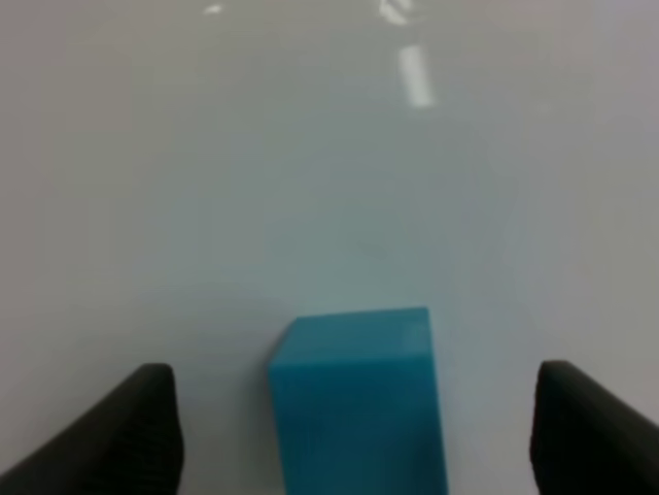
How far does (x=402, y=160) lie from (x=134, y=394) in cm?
10.0

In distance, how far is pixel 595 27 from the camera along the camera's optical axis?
0.16 m

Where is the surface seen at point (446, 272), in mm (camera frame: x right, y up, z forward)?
(33, -7, 179)

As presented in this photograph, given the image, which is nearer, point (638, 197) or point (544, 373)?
point (544, 373)

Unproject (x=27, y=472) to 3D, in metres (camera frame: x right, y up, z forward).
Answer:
(-0.039, -0.029, 0.081)

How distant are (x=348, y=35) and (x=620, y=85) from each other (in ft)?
0.24

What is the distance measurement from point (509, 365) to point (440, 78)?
0.274 ft

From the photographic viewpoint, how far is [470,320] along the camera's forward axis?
181mm

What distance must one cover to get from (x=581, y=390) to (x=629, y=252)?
8.6 cm

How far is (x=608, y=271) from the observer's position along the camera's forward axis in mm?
176

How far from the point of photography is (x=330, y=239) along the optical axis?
0.18 m

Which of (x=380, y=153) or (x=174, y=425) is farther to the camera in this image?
(x=380, y=153)

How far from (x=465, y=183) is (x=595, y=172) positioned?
34 mm

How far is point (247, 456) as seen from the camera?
19.4 cm

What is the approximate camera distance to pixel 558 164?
6.75 inches

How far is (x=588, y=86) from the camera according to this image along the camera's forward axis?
16.6 cm

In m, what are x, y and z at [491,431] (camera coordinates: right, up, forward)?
(0.048, -0.055, 0.188)

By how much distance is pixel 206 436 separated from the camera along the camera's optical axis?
0.635ft

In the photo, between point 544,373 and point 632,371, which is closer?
point 544,373

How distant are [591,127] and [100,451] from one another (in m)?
0.14

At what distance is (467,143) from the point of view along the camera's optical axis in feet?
0.56
